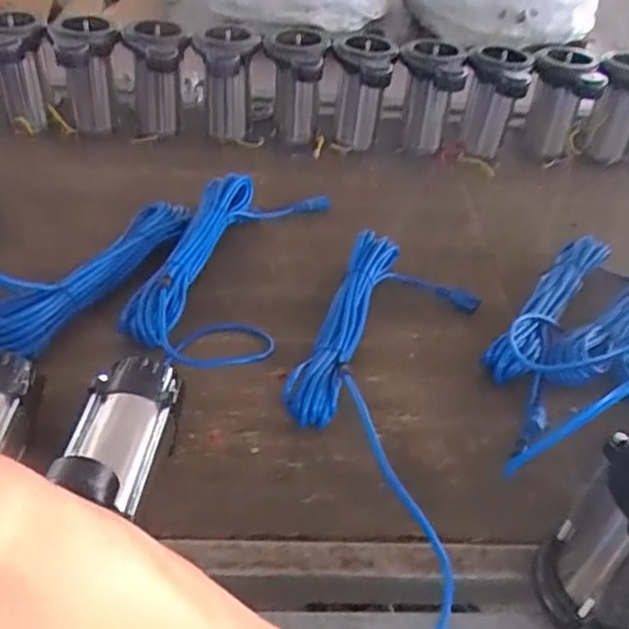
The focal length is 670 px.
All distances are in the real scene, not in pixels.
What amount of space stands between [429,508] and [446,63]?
754mm

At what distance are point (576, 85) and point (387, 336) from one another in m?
0.640

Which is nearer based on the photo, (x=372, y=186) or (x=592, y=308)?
(x=592, y=308)

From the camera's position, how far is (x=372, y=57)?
1140mm

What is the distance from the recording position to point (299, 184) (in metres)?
1.183

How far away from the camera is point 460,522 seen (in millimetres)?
703

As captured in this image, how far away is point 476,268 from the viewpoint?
1.021 metres

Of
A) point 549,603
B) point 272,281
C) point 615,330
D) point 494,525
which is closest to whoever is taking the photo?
point 549,603

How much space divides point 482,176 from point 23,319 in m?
0.785

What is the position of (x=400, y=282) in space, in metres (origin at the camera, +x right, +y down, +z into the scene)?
(0.123, -0.046, 0.966)

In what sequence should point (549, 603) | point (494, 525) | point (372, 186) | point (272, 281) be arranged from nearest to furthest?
point (549, 603), point (494, 525), point (272, 281), point (372, 186)

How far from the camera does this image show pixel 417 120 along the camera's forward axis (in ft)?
4.134

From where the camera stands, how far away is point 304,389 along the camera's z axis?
2.475 ft

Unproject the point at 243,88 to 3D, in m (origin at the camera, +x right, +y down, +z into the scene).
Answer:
(-0.125, -0.400, 1.187)

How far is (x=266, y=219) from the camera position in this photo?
1087 mm

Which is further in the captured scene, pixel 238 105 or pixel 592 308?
pixel 238 105

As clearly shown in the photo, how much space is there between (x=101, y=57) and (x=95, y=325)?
0.535 metres

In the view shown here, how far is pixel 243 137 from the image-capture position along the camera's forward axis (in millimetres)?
1301

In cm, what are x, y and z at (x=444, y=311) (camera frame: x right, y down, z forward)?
(18.2, -0.5, 93.7)

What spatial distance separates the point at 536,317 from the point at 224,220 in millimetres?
480

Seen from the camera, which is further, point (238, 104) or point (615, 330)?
point (238, 104)

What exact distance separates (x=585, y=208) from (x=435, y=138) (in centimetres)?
30.2

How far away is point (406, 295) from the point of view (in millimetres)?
957
